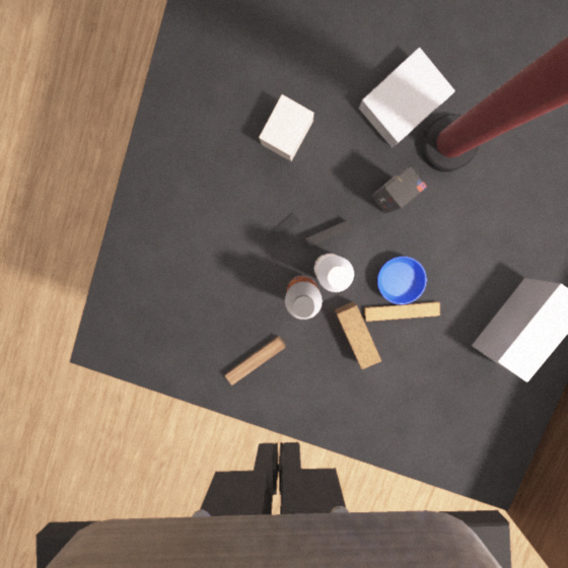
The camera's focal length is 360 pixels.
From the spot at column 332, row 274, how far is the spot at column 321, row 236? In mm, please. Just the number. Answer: 157
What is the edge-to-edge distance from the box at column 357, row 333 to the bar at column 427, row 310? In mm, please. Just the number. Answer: 6
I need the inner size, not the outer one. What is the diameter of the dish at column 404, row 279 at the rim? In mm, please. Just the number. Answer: 79
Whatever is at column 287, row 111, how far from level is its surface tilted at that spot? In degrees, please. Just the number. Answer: 0
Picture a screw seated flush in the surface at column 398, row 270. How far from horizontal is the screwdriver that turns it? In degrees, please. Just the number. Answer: 90
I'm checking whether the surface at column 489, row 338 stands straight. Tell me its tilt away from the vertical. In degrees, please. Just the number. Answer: 0
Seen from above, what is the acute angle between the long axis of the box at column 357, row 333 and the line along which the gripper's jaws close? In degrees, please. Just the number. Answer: 67
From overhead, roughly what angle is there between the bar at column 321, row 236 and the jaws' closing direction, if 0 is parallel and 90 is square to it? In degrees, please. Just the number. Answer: 21
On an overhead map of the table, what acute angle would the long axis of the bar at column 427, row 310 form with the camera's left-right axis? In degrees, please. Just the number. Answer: 5
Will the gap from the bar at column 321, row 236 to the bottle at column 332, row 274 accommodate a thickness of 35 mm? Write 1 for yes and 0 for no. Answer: 0
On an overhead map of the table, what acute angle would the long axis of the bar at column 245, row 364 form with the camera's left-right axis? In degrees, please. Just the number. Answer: 37
